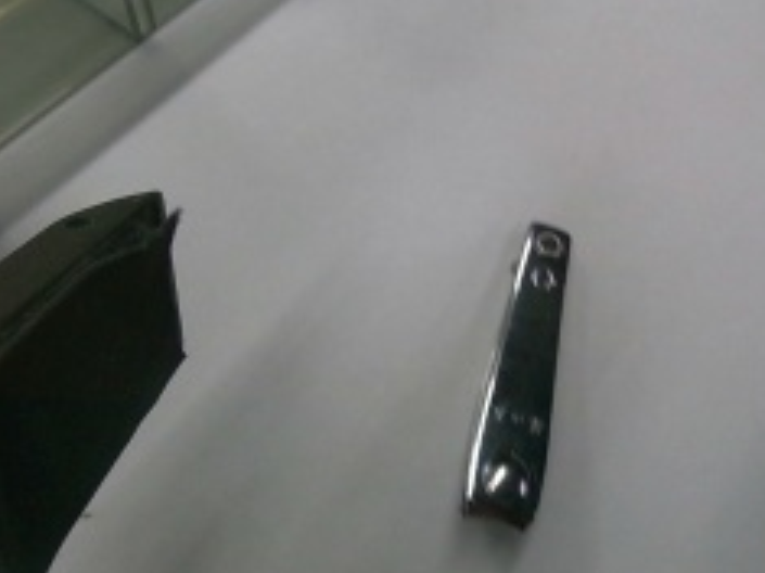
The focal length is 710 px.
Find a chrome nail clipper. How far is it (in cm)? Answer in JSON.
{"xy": [515, 379], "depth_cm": 12.2}
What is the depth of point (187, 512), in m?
0.11
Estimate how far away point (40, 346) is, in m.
0.06
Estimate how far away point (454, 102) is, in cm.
15.9
